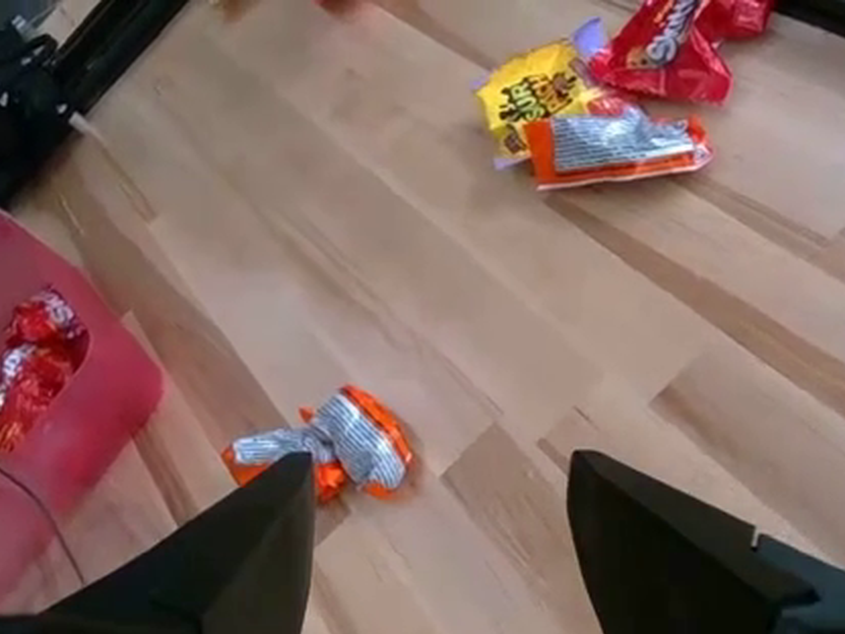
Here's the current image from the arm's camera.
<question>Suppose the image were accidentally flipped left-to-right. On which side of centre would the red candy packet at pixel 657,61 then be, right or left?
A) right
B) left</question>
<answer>B) left</answer>
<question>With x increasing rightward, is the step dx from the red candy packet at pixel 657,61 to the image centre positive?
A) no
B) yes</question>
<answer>A) no</answer>
